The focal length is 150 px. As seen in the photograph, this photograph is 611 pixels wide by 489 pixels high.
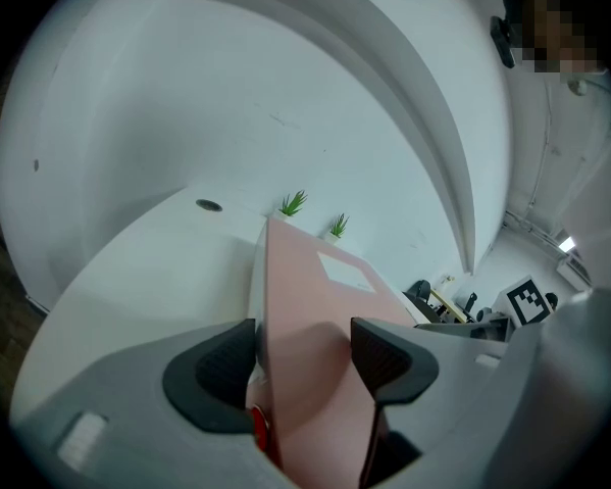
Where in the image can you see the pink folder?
[313, 329]

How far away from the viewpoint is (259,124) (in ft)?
1.214

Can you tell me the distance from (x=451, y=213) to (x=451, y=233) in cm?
28.5

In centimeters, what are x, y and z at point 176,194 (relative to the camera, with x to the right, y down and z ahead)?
(-32.6, -12.8, 31.7)

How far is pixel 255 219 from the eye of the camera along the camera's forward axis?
0.442 m

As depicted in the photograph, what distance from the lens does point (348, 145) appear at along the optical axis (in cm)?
48.4

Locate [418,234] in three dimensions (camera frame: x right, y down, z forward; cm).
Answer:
(77.3, -7.2, 91.0)

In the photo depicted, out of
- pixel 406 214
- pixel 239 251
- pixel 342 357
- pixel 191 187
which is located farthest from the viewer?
pixel 406 214

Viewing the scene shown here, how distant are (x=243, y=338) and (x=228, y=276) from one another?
172 mm

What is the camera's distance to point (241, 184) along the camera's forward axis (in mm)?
436

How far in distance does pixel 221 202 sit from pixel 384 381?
1.639 ft

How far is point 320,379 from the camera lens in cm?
6.8

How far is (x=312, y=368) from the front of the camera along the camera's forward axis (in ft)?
0.236

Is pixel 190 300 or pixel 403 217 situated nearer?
pixel 190 300

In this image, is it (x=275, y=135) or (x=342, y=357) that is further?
(x=275, y=135)

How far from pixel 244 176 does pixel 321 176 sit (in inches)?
10.10

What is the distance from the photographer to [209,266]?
0.215m

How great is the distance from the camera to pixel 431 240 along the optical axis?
1.033 metres
